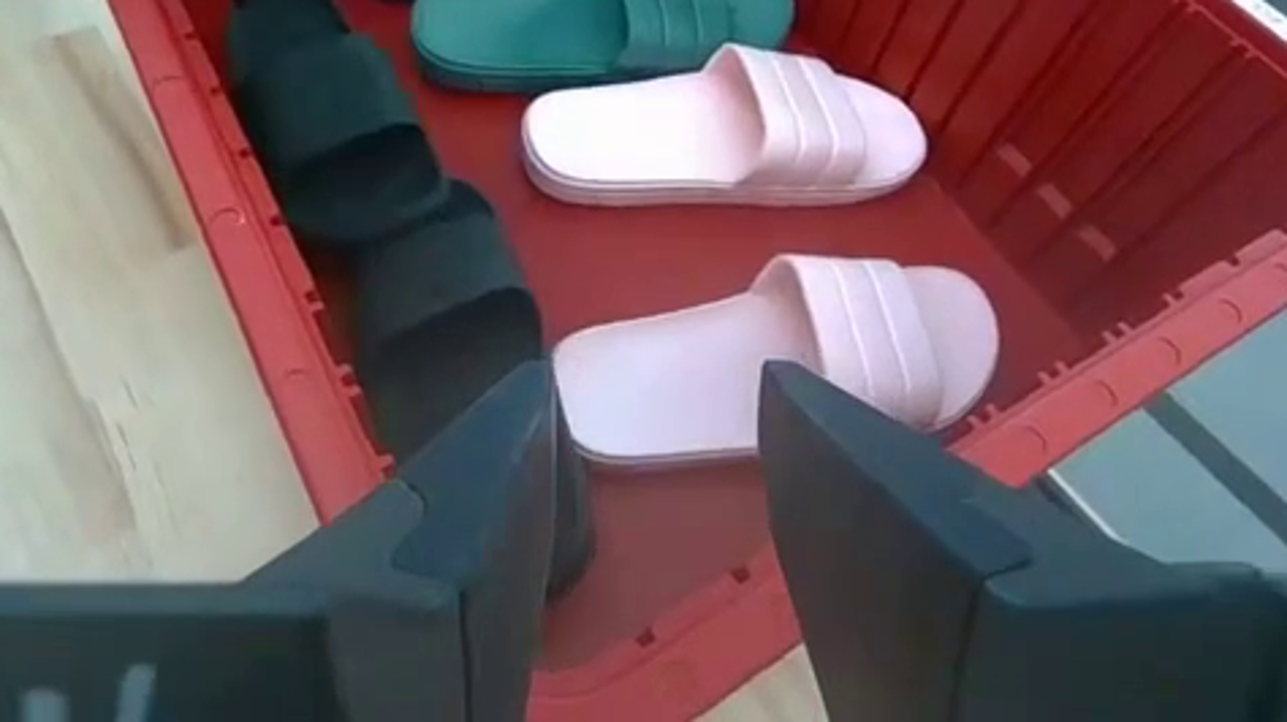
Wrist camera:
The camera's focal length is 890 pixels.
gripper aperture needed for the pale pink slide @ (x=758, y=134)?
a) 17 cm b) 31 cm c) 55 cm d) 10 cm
d
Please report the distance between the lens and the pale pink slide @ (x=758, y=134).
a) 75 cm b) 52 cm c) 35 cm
b
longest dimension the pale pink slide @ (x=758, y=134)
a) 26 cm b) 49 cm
a
